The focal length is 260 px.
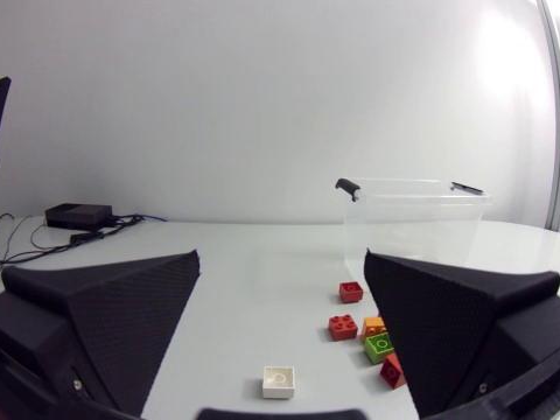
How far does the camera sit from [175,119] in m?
0.728

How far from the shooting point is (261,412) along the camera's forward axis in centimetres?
20.9

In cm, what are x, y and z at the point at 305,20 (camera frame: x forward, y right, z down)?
(65.5, 7.7, -57.6)

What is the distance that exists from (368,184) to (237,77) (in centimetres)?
48.8

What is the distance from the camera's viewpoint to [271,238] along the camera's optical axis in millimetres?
690

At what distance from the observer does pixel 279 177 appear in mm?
788

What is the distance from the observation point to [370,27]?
0.663 meters

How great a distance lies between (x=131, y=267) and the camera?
0.067 meters

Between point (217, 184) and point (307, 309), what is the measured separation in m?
0.513

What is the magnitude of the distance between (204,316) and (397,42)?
3.012 feet

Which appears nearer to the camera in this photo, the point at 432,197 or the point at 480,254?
the point at 432,197

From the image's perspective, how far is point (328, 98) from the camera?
730mm

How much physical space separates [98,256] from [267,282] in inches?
15.97

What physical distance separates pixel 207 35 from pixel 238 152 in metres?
0.386

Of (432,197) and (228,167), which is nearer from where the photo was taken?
(432,197)

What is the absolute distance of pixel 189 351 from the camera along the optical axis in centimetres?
28.7

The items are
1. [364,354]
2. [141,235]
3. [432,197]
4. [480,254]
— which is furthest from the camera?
[141,235]

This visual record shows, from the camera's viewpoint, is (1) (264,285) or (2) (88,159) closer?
(1) (264,285)

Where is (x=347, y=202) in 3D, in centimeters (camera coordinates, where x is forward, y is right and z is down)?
(51.5, 13.3, -1.4)

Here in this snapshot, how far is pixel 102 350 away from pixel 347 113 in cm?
80.8

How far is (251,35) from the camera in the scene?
0.665 metres

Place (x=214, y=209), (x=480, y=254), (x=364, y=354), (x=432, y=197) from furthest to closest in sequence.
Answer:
(x=214, y=209)
(x=480, y=254)
(x=432, y=197)
(x=364, y=354)

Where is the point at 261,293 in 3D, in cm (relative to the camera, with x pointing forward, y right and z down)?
(43.8, -3.1, 14.3)
